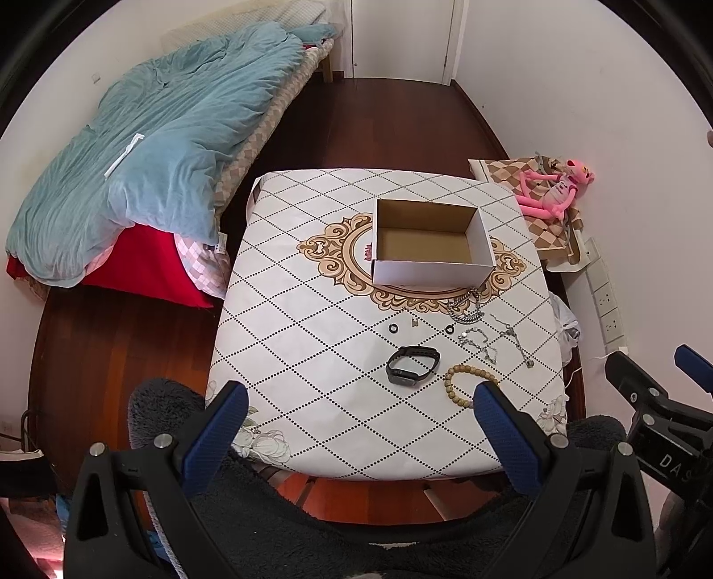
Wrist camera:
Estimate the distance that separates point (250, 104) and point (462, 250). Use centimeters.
69.1cm
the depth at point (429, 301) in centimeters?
41.7cm
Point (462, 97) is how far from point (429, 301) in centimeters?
217.1cm
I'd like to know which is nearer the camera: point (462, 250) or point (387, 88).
Point (462, 250)
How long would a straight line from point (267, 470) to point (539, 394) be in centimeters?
42.6cm
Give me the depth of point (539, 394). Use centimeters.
33.8cm
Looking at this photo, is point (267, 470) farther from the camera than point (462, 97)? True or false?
False
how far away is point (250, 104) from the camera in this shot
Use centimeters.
61.2cm
